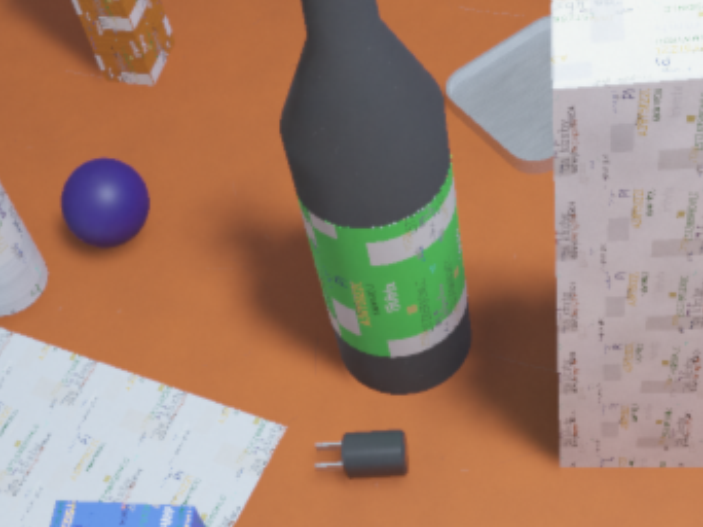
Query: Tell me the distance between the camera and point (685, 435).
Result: 26 inches
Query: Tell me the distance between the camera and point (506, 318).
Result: 30 inches
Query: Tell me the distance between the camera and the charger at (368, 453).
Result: 27 inches
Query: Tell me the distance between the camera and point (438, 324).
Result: 27 inches
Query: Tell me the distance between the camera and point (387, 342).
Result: 27 inches
